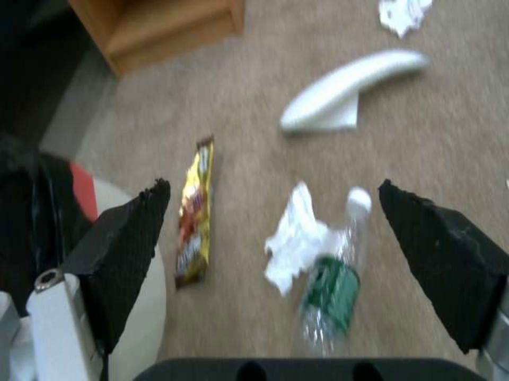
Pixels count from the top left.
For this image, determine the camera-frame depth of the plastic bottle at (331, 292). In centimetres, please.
Close to 27.9 cm.
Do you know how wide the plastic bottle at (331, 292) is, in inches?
About 2.0 in across.
